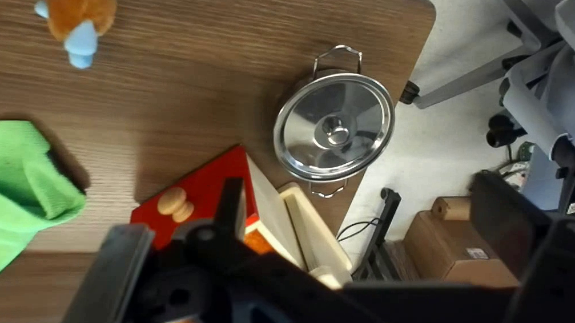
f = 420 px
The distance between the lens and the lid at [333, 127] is 0.353 m.
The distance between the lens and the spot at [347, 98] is 0.339 m.
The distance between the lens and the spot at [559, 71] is 0.767 m.
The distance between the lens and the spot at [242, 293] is 0.092 m.
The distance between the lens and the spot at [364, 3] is 0.313 m.
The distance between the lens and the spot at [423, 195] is 1.443 m.
